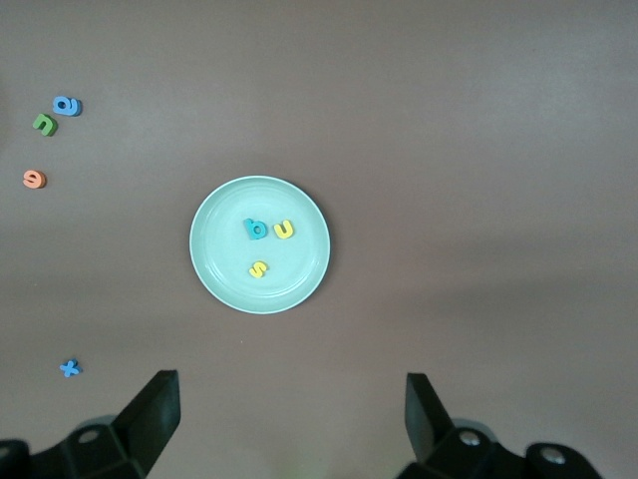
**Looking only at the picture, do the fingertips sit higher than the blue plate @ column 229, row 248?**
no

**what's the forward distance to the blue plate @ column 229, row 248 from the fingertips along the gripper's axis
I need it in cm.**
40.4

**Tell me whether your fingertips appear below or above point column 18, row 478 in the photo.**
above

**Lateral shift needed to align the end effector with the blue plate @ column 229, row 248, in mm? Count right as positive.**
-119

